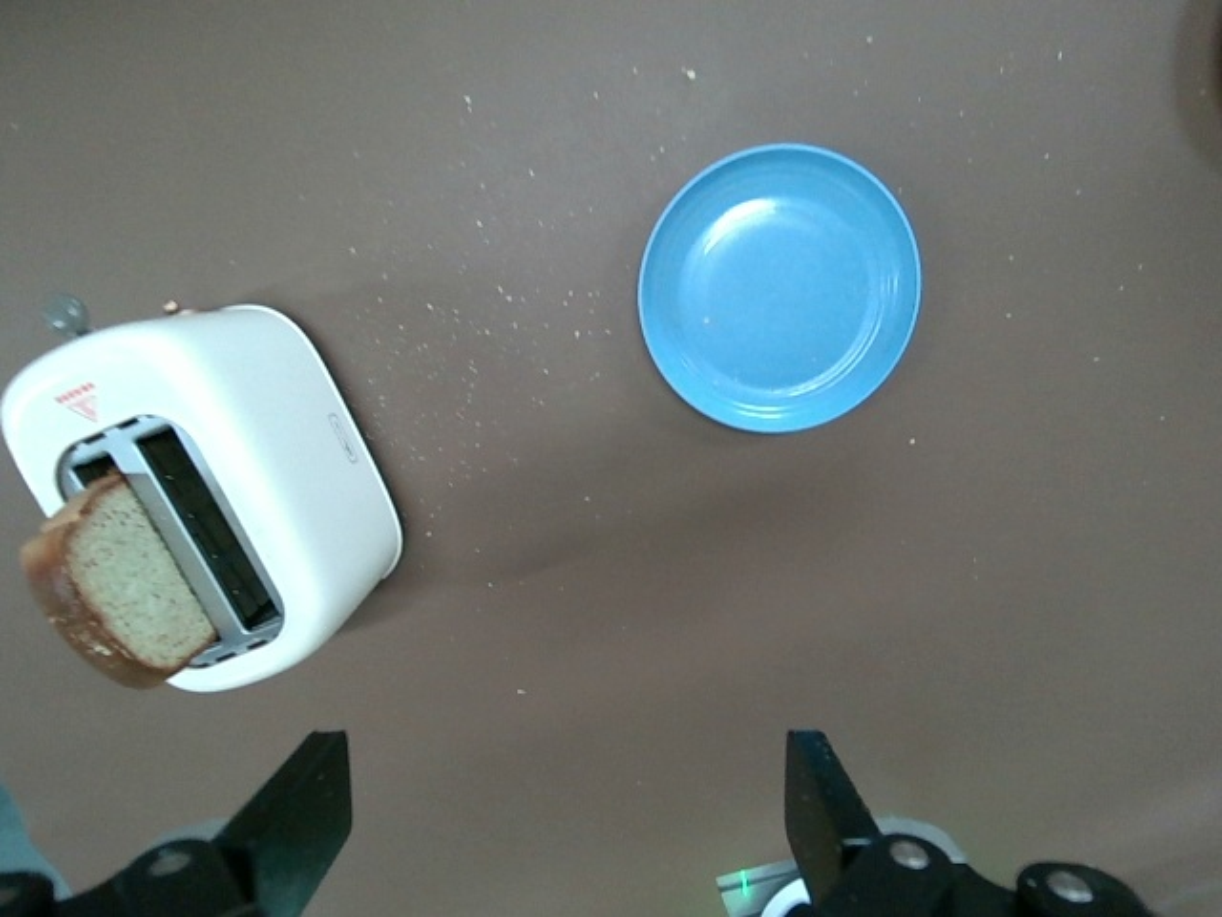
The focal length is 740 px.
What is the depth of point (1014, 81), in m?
0.501
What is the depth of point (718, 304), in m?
0.536
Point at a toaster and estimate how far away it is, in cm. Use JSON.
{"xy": [218, 409], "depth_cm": 41.0}
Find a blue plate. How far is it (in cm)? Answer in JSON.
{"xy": [778, 295], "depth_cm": 53.4}
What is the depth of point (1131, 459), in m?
0.569
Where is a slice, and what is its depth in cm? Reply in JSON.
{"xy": [104, 574], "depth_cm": 37.7}
